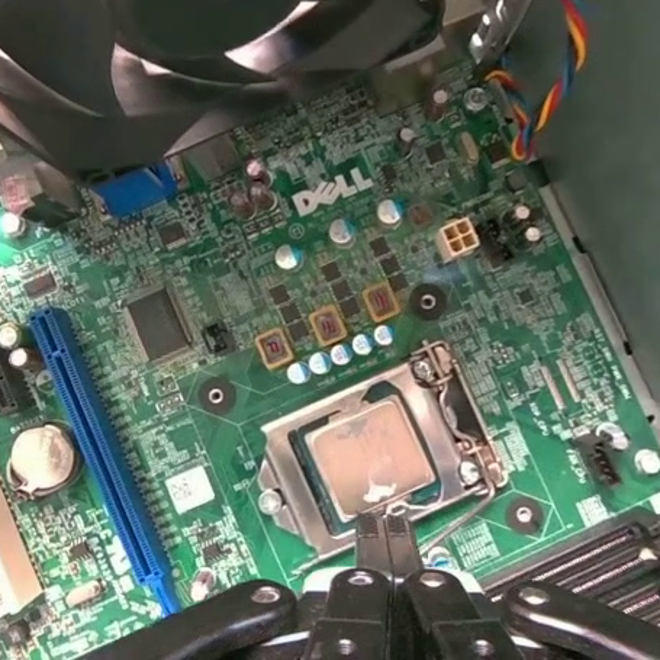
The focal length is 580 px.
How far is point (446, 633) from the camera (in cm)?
8.6
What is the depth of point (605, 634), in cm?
8.5
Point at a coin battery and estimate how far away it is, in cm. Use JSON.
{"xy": [41, 457], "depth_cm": 17.8}
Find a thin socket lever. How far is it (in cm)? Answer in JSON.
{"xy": [469, 514], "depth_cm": 18.4}
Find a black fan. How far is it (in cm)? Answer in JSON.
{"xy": [244, 22], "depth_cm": 10.4}
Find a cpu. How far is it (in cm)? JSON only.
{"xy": [373, 462], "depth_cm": 17.9}
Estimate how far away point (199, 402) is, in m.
0.19
